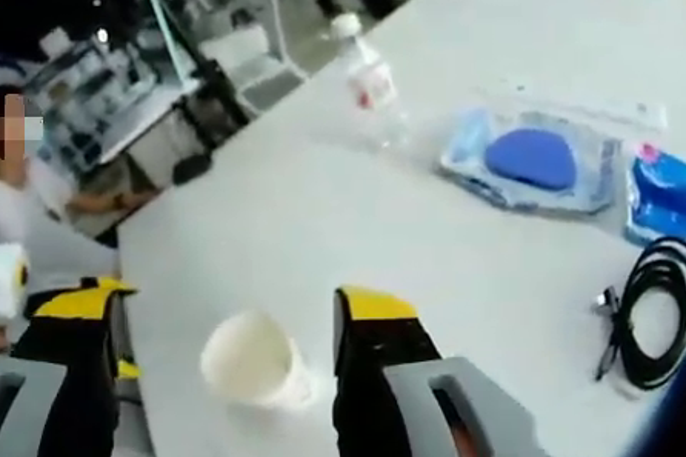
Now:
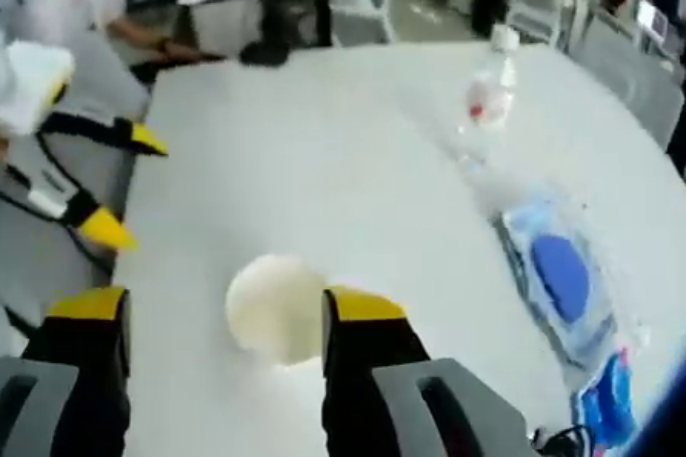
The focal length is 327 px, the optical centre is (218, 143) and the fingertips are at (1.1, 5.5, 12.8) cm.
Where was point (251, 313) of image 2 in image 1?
[233, 373]
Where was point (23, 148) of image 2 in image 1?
[18, 328]
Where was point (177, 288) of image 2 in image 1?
[189, 388]
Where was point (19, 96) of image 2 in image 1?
out of view
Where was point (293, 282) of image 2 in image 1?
[254, 334]
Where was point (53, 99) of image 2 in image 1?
[20, 282]
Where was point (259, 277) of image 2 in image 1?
[223, 343]
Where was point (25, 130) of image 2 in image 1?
[11, 313]
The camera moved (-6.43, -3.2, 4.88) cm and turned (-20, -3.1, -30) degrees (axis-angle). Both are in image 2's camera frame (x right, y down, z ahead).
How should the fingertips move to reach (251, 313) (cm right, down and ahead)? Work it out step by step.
Same point in image 1: (233, 373)
Lens distortion: too large to triangulate
Estimated depth ≈ 18.1 cm
Right of the camera ≈ 2.0 cm
Down from the camera ≈ 10.5 cm
From the fingertips = (right, down, depth) - fingertips = (2.0, 10.5, 18.1) - (1.1, 5.5, 12.8) = (0.9, 5.0, 5.3) cm
Between the fingers? no
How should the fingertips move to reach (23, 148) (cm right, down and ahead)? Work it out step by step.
Same point in image 1: (18, 328)
Lens distortion: too large to triangulate
Estimated depth ≈ 22.8 cm
Right of the camera ≈ -15.6 cm
Down from the camera ≈ 0.4 cm
From the fingertips = (right, down, depth) - fingertips = (-15.6, 0.4, 22.8) - (1.1, 5.5, 12.8) = (-16.7, -5.1, 10.0) cm
Between the fingers? no
